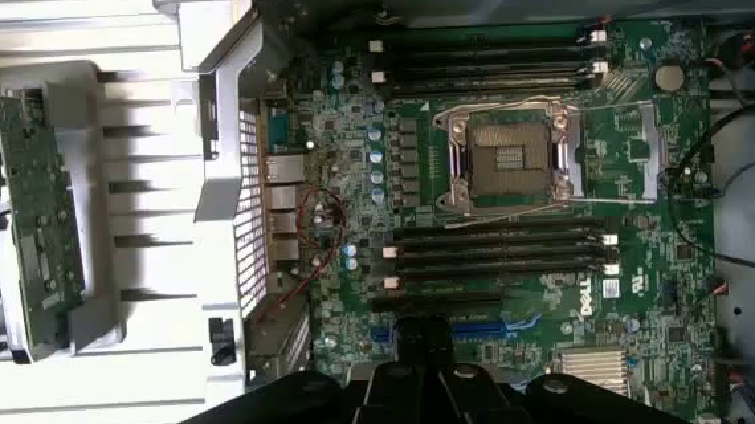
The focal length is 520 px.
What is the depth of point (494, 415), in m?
0.087
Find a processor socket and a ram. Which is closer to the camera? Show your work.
Processor socket: at (510, 157), depth ≈ 35.9 cm
Ram: at (39, 216), depth ≈ 31.6 cm
Depths: 31.6 < 35.9
Closer: ram
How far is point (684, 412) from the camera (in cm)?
36.7
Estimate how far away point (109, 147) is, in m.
0.377
